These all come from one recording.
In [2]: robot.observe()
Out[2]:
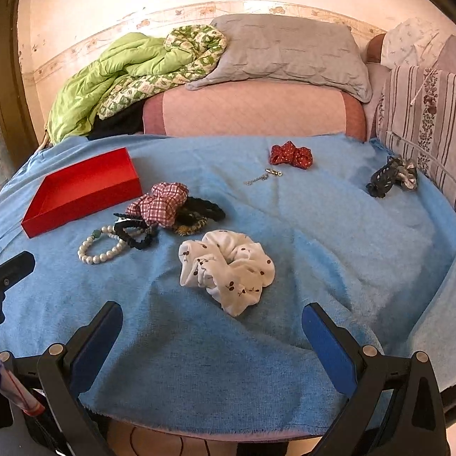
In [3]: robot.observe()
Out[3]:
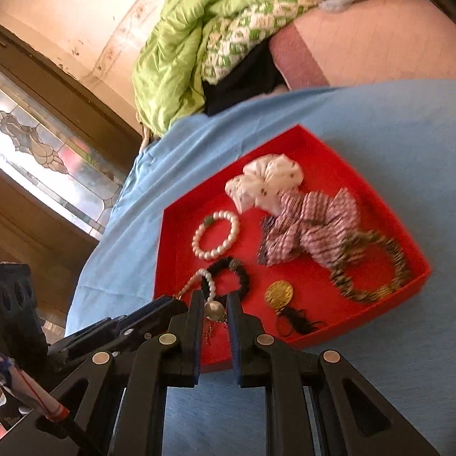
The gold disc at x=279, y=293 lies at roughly 17.1 centimeters from the camera.
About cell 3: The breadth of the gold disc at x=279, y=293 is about 2.5 centimeters.
